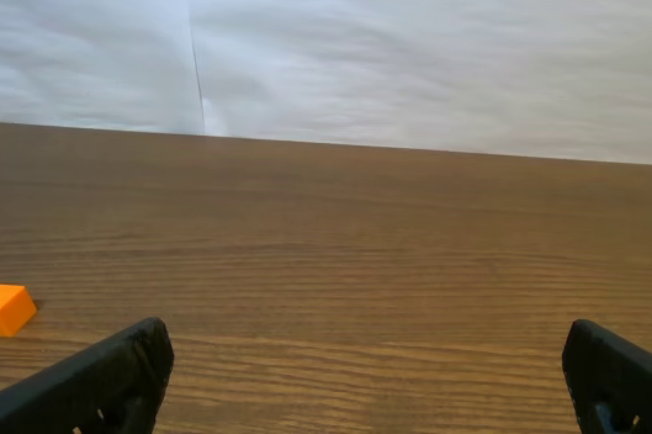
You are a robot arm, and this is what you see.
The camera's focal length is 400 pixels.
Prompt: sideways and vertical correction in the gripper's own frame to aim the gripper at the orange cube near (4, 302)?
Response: 0.264 m left, 0.117 m down

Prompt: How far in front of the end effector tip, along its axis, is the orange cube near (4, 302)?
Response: 0.145 m

